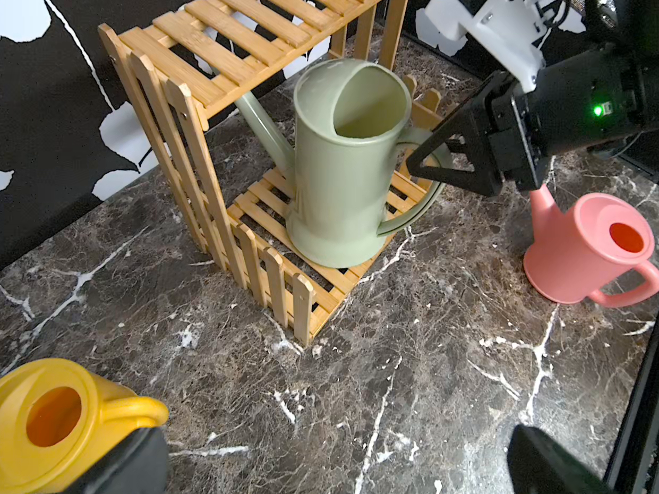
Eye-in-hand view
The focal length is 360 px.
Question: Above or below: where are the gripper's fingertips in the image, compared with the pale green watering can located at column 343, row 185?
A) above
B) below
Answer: B

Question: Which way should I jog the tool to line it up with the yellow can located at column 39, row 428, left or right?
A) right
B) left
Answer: B

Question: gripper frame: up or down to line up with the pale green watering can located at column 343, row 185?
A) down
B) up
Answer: A

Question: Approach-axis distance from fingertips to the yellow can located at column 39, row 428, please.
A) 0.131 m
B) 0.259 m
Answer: A

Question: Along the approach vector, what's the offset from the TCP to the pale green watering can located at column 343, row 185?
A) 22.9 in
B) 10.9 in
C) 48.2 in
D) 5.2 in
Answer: B

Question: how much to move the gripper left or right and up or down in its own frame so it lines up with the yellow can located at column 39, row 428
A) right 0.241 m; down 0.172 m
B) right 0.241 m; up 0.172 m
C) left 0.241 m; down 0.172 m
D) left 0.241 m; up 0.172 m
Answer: C

